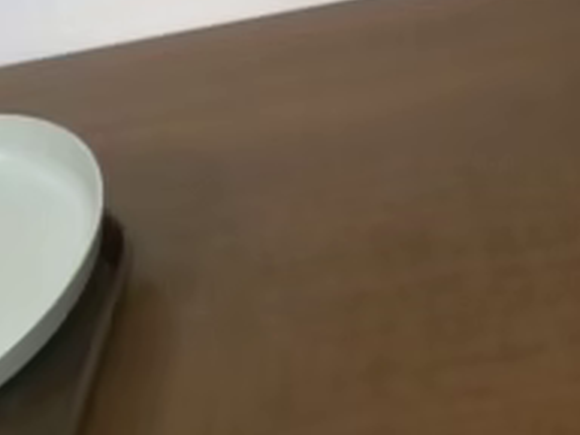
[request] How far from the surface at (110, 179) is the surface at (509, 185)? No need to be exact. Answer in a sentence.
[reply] As the crow flies, the surface at (509, 185) to the surface at (110, 179) is 8 inches.
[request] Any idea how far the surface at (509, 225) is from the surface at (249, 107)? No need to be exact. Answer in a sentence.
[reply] A straight line from the surface at (509, 225) to the surface at (249, 107) would be 7 inches long.
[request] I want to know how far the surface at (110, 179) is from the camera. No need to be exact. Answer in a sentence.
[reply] The range from the camera to the surface at (110, 179) is 20 inches.
